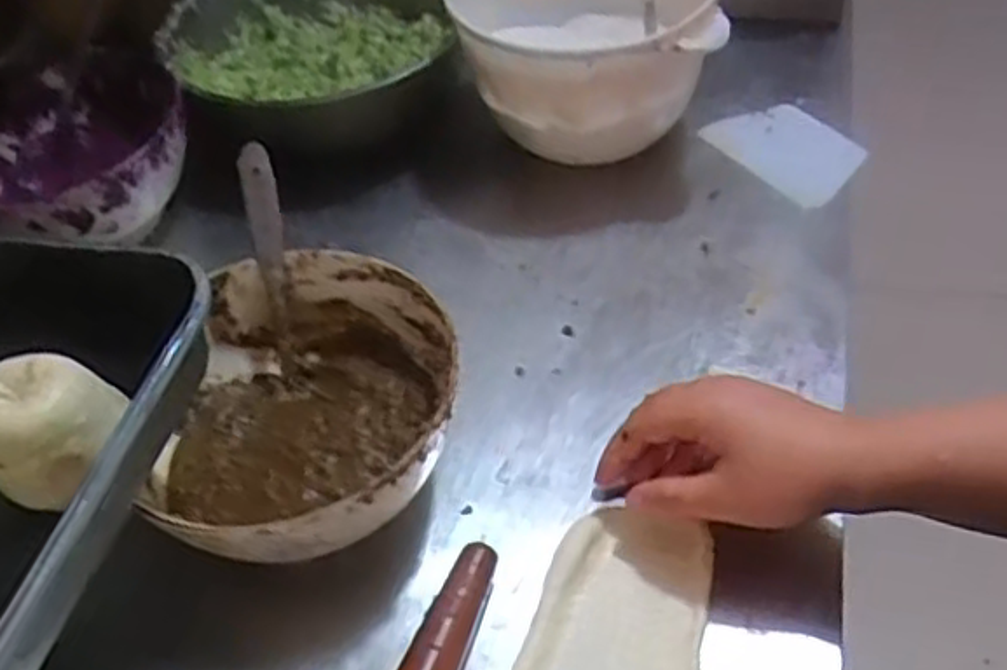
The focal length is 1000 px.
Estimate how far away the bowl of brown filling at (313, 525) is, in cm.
52.7
